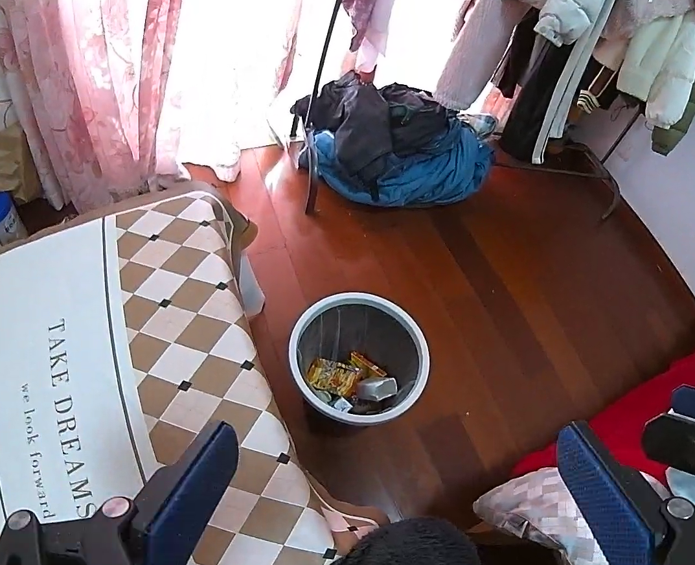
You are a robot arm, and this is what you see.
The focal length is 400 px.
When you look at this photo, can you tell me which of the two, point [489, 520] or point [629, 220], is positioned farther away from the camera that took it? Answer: That's point [629, 220].
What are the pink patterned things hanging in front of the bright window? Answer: Curtains
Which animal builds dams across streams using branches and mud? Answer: A beaver
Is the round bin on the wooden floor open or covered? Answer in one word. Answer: Open
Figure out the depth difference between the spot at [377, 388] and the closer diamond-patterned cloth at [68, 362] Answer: Estimated 13.3 inches.
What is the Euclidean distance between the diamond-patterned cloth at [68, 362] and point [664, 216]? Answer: Roughly 81.6 inches.
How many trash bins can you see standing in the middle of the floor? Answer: Just one
